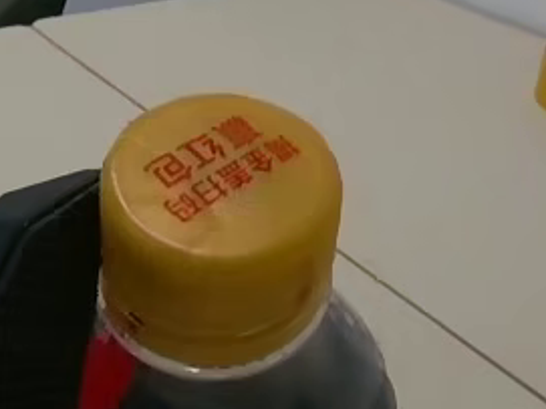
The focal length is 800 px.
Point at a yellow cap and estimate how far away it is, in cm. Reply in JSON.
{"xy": [220, 184], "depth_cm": 8.5}
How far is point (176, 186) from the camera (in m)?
0.08
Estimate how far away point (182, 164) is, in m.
0.09
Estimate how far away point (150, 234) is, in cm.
7.9
